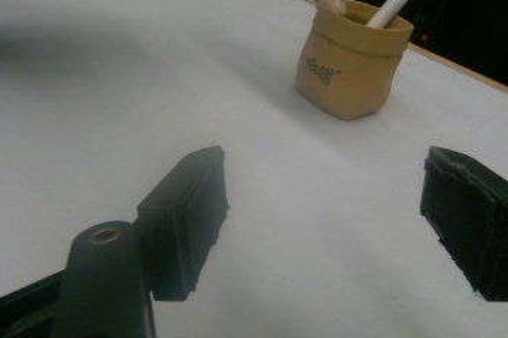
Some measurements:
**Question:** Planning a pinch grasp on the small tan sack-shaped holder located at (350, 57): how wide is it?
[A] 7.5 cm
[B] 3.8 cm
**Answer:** [A]

